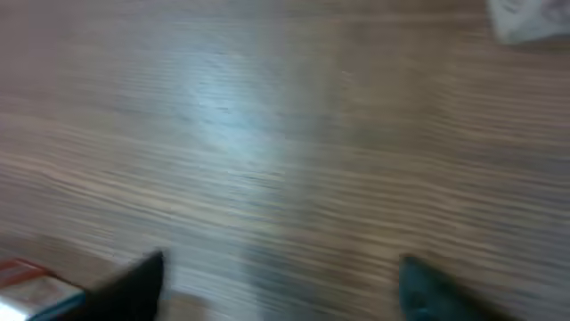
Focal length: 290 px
Depth of the red cube located at (x=27, y=281) from the viewer in m? Answer: 0.149 metres
Estimate the camera's range to the surface at (x=52, y=81). [m] Answer: 0.168 metres
What's the spatial distance between the surface at (x=27, y=234) and the red cube located at (x=27, y=281) in m? Answer: 0.031 metres
i need the depth for the surface at (x=27, y=234)
[m] Answer: 0.167 metres
Length of the straight line joining the surface at (x=405, y=68) and the surface at (x=33, y=266) in m? Answer: 0.220 metres
Guess how far the surface at (x=19, y=283) is from the lens. [m] Answer: 0.145 metres
How far away does the surface at (x=282, y=285) sit from the point where this was shot in m? Answer: 0.122 metres
